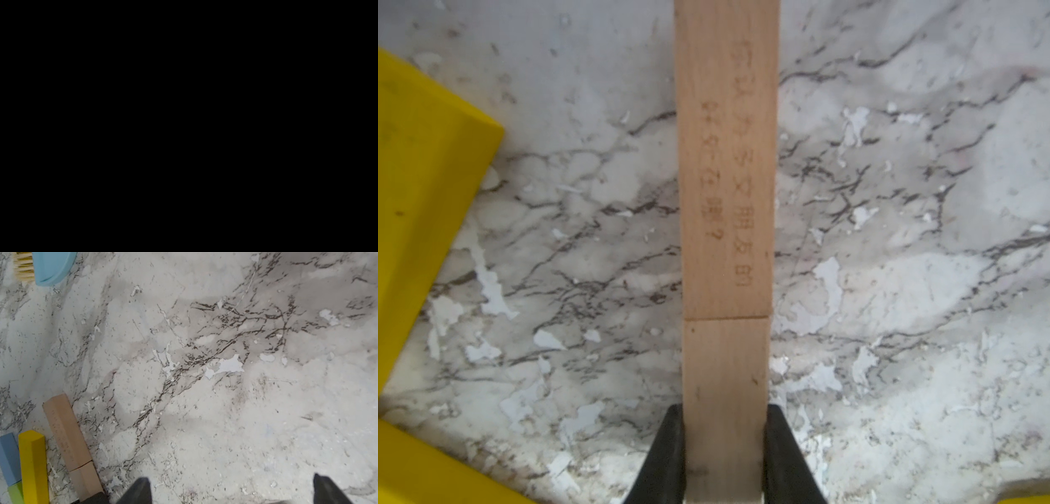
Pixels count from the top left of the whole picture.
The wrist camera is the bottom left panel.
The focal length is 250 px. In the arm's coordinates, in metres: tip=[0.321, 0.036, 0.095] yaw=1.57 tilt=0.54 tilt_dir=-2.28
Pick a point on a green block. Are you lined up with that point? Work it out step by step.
Green block: at (20, 503)
Where the gripper would land: (280, 413)
Error right in the image ≈ -0.333 m
Error up in the image ≈ -0.164 m
Image right, in the arm's axes = (cos(yaw), sin(yaw)) = (cos(1.57), sin(1.57)) = (0.001, 1.000)
Image up, in the arm's axes = (-sin(yaw), cos(yaw)) = (-1.000, 0.001)
Move = error right × image right + error up × image up = -0.333 × (0.001, 1.000) + (-0.164) × (-1.000, 0.001) = (0.164, -0.333) m
New position = tip + move = (0.321, 0.036) + (0.164, -0.333) = (0.485, -0.297) m
Length of the move = √(0.164² + (-0.333)²) = 0.371 m
Lined up (within 0.02 m)? 0.371 ≥ 0.02, so no
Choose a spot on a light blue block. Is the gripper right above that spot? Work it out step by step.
Light blue block: at (5, 458)
Where the gripper would land: (280, 413)
Error right in the image ≈ -0.355 m
Error up in the image ≈ -0.111 m
Image right, in the arm's axes = (cos(yaw), sin(yaw)) = (cos(1.57), sin(1.57)) = (0.001, 1.000)
Image up, in the arm's axes = (-sin(yaw), cos(yaw)) = (-1.000, 0.001)
Move = error right × image right + error up × image up = -0.355 × (0.001, 1.000) + (-0.111) × (-1.000, 0.001) = (0.111, -0.355) m
New position = tip + move = (0.321, 0.036) + (0.111, -0.355) = (0.432, -0.319) m
Length of the move = √(0.111² + (-0.355)²) = 0.372 m
Lined up (within 0.02 m)? 0.372 ≥ 0.02, so no
